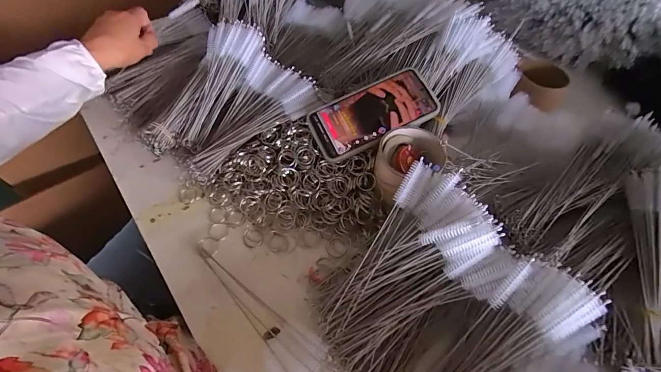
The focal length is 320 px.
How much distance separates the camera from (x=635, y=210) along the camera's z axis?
347mm

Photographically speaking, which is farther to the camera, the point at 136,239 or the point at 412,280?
the point at 136,239

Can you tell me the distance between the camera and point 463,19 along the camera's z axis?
42.7cm

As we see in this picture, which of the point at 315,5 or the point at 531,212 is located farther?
the point at 315,5

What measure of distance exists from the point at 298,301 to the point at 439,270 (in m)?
0.150

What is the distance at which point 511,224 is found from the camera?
1.263ft

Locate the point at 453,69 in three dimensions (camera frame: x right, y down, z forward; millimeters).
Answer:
(170, -160, 447)

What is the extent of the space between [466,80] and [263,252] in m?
0.371

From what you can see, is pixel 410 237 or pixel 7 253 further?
pixel 410 237

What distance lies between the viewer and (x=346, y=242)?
1.327 ft

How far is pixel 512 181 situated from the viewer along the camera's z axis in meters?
0.422

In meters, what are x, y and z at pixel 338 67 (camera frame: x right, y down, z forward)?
(0.013, -0.186, 0.510)

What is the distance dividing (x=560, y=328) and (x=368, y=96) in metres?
0.324

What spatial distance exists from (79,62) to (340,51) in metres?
0.356

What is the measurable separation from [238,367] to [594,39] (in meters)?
0.752

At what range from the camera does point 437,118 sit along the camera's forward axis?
18.15 inches

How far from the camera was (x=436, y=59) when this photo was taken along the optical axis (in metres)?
0.450

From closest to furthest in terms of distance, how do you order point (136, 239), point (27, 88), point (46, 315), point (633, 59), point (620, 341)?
point (46, 315) < point (620, 341) < point (27, 88) < point (136, 239) < point (633, 59)

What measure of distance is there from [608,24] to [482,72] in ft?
0.937

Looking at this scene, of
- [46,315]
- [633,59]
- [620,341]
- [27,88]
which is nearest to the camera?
[46,315]

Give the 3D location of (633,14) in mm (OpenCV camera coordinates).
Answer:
(489, -276, 524)

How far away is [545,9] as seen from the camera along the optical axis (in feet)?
1.937

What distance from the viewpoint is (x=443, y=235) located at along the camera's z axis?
1.019 feet
